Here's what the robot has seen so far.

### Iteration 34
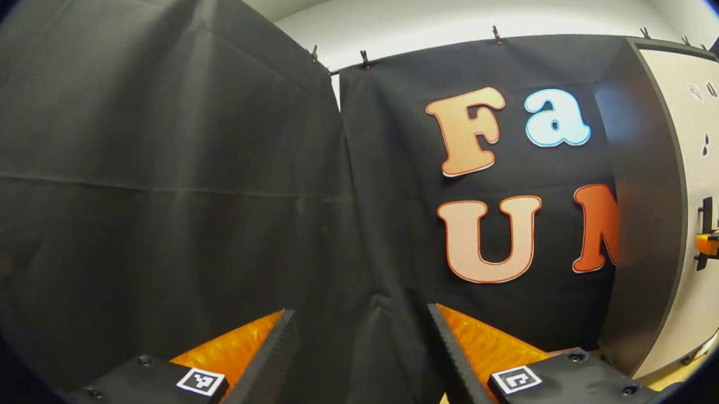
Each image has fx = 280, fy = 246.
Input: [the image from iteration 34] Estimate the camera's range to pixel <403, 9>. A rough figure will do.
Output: Approximately 53 inches.
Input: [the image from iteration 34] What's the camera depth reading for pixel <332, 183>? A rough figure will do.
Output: Approximately 33 inches.

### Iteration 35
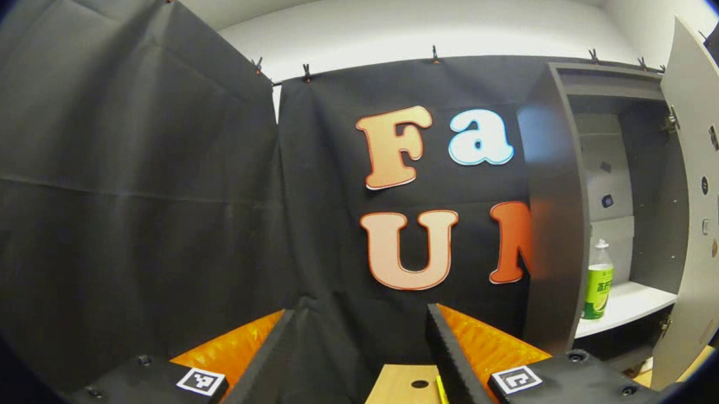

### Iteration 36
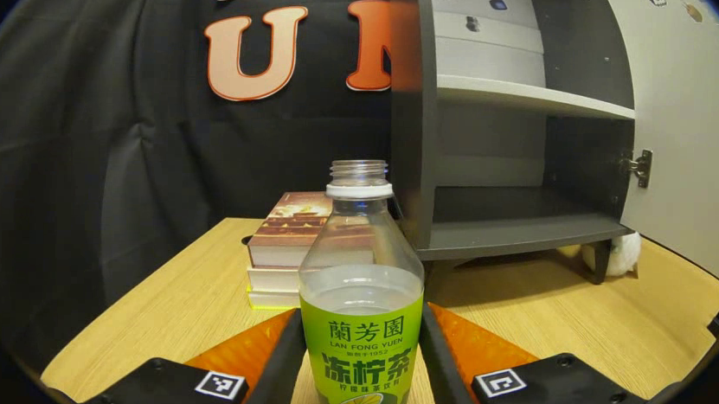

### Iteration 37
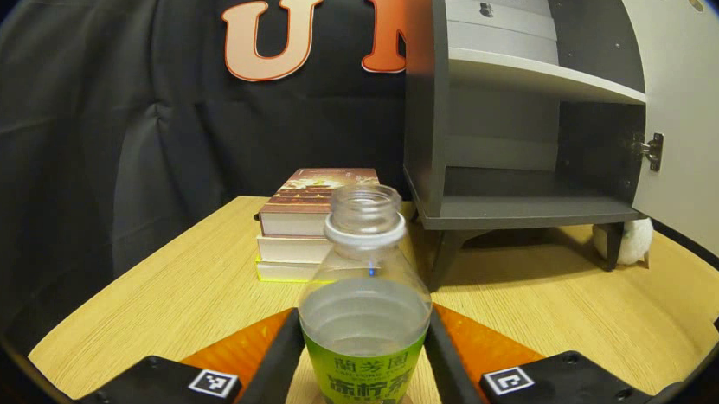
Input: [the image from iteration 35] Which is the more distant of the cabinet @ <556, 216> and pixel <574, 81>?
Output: The cabinet @ <556, 216>.
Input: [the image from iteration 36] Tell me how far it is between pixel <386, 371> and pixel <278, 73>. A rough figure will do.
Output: Approximately 30 inches.
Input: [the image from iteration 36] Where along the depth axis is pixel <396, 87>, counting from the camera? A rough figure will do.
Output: Approximately 19 inches.
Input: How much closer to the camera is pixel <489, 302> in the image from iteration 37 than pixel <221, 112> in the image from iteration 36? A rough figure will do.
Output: 14 inches.
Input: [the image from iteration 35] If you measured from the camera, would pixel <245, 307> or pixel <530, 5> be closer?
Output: Pixel <245, 307>.
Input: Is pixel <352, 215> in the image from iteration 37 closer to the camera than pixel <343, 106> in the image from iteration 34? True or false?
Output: True.
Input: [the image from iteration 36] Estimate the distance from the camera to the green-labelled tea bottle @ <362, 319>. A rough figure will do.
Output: Approximately 4 inches.
